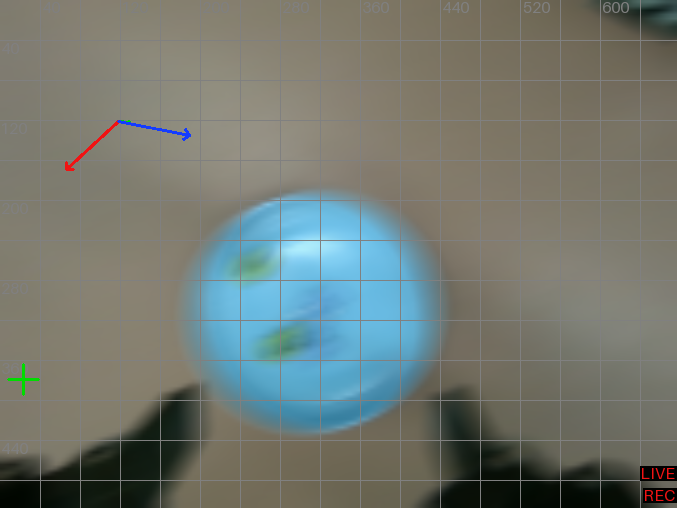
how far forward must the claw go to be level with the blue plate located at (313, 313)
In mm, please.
around 189 mm
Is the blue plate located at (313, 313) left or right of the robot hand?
left
